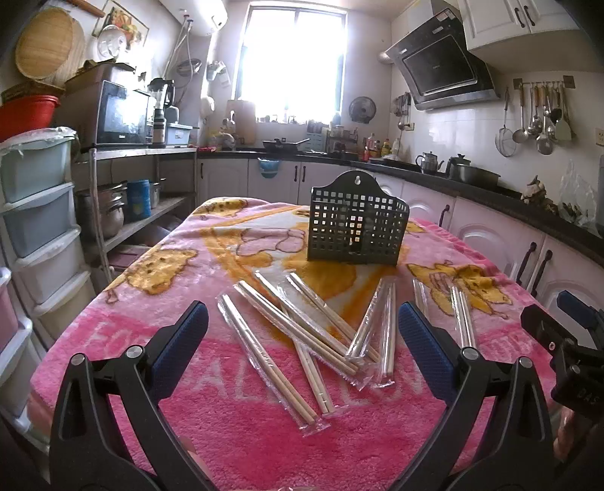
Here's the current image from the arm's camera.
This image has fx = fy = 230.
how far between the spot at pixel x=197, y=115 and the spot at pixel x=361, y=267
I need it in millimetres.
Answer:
Around 2042 millimetres.
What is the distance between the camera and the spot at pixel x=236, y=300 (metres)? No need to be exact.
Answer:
Around 0.28 metres.
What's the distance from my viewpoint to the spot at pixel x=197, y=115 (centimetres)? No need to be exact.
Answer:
Around 172 centimetres.
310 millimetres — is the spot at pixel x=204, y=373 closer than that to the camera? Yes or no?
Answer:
Yes.
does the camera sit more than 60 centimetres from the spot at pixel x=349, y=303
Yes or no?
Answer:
No.
